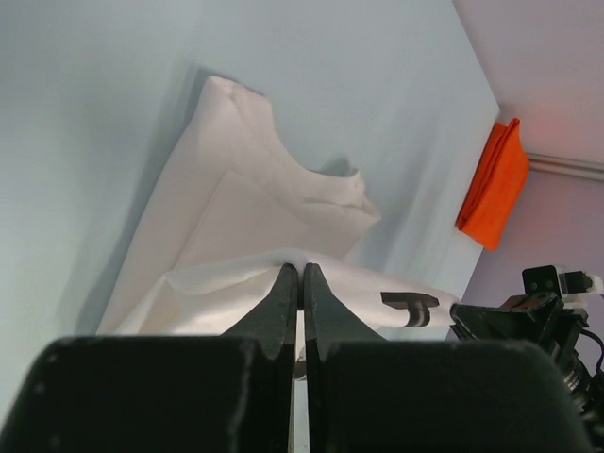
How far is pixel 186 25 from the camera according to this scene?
0.228 m

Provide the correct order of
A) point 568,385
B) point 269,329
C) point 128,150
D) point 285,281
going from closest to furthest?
point 269,329
point 285,281
point 128,150
point 568,385

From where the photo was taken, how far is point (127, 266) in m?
0.238

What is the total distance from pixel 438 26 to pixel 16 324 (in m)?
0.487

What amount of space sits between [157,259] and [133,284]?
0.022m

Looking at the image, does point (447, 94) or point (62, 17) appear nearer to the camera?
point (62, 17)

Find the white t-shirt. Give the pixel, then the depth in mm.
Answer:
(226, 189), 272 mm

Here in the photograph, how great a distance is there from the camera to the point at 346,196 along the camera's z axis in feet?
1.264

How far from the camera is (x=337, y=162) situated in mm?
371

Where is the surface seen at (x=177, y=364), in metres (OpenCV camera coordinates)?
(-0.011, 0.012, 0.033)

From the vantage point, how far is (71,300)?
0.768 ft

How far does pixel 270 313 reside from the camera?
9.3 centimetres

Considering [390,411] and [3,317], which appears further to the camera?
[3,317]

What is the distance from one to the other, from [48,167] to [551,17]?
49.3cm

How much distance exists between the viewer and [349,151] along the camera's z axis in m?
0.380

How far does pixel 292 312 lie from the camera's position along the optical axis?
0.095 metres

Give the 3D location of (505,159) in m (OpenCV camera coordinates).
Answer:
(0.352, -0.124, 0.644)

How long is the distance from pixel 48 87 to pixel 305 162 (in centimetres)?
19.8
